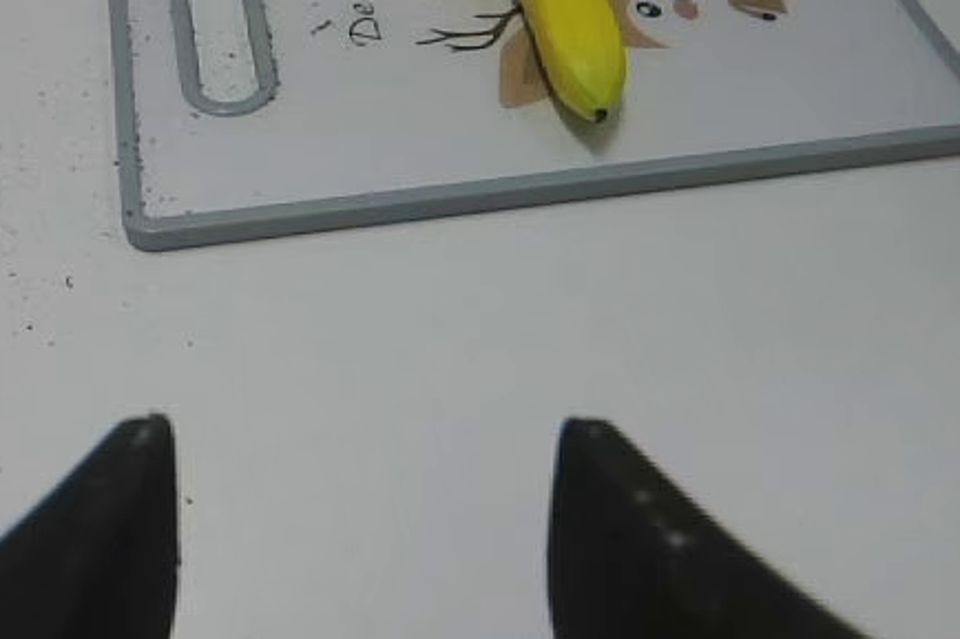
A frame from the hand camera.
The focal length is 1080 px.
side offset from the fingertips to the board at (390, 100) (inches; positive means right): 0.6
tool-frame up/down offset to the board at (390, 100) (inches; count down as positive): 1.7
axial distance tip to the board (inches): 13.5
